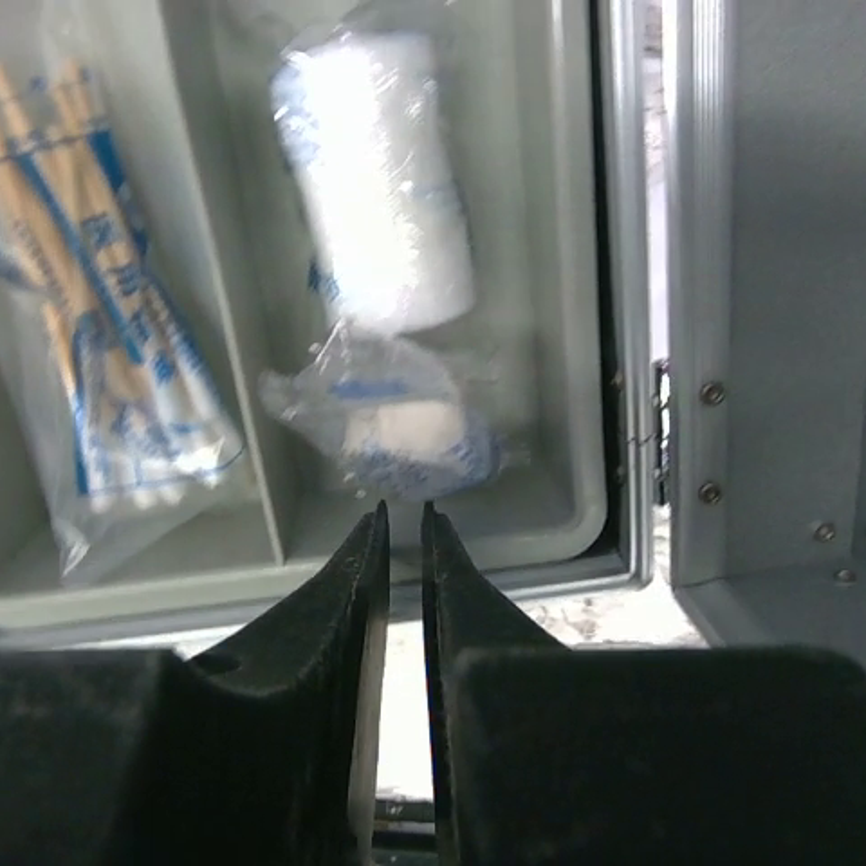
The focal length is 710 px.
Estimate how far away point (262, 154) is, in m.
0.161
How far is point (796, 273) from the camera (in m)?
0.127
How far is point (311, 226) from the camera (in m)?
0.136
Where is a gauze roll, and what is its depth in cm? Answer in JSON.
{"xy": [354, 98], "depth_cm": 12.5}
